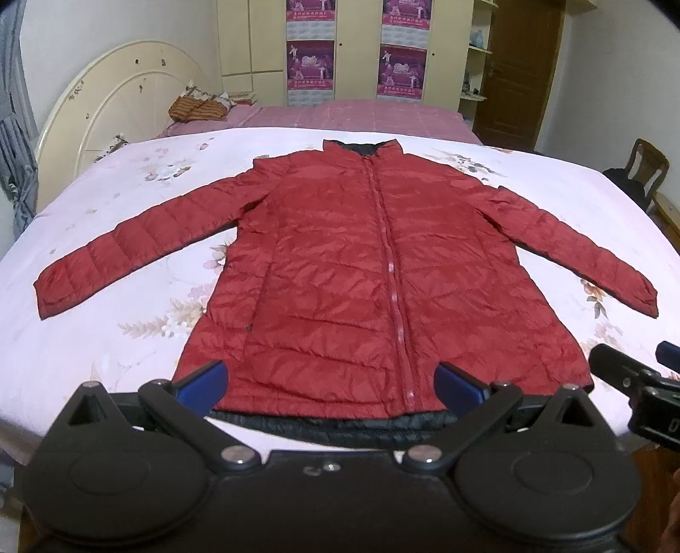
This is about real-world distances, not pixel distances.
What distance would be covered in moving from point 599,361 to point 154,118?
6.690ft

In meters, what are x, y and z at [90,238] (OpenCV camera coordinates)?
(-0.456, -0.094, 0.459)

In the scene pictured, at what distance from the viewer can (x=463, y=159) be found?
72.1cm

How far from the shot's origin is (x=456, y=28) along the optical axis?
1747 millimetres

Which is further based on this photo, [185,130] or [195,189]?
[185,130]

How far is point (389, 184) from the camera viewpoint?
56.0 cm

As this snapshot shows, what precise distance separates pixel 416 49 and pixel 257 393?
106.62 inches

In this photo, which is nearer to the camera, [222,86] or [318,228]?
[318,228]

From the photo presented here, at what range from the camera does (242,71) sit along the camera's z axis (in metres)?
2.123

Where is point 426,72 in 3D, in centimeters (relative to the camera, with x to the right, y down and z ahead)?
(75.9, -177.6, 208.1)

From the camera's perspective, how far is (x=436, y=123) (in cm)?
166.4

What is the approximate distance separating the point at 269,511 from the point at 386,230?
1.461ft

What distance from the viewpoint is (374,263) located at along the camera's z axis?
1.308 feet

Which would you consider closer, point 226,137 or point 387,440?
point 387,440

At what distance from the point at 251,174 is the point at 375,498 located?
0.603m

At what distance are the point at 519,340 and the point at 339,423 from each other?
0.222 metres

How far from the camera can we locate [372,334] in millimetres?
319

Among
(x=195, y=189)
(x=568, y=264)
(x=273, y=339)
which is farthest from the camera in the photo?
(x=195, y=189)

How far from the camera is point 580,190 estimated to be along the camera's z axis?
68.2 centimetres

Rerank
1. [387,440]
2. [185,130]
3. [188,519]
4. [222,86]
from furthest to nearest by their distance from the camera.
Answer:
1. [222,86]
2. [185,130]
3. [387,440]
4. [188,519]

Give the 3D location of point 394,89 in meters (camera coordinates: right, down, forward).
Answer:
(0.495, -1.654, 2.220)

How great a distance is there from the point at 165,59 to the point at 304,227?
71.04 inches

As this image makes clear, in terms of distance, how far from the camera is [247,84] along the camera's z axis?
221.5cm
